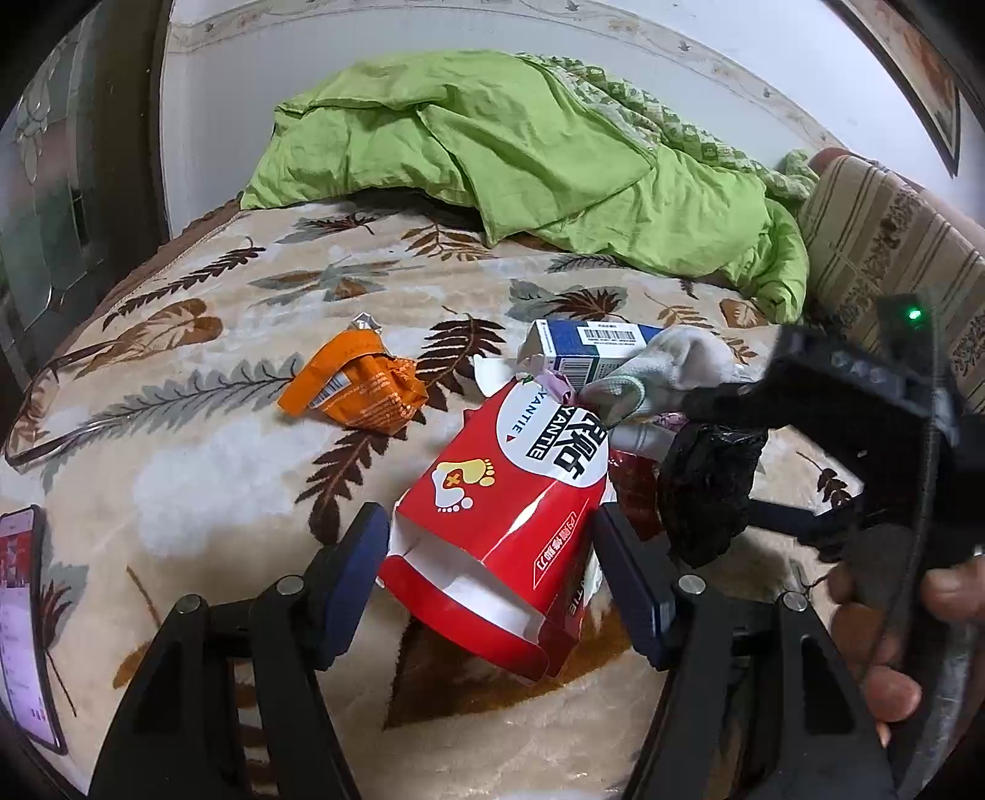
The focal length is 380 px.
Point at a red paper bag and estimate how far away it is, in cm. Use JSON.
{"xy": [505, 511], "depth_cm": 10.3}
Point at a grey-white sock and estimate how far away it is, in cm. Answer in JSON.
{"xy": [665, 370], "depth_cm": 19.2}
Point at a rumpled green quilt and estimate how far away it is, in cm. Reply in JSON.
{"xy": [524, 148], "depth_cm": 42.3}
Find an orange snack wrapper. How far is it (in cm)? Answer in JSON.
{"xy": [357, 394], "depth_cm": 19.7}
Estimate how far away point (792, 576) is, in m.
0.17
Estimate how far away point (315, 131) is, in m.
0.44
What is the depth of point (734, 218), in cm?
50.8
